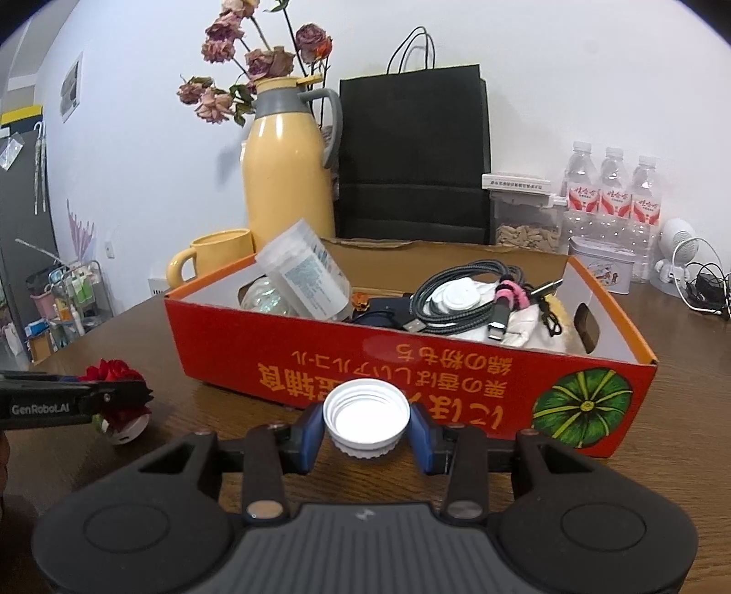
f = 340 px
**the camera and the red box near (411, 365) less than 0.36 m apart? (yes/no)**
Yes

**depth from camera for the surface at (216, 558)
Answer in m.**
0.040

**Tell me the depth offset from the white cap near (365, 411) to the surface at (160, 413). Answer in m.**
0.085

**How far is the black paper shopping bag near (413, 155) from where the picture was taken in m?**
0.490

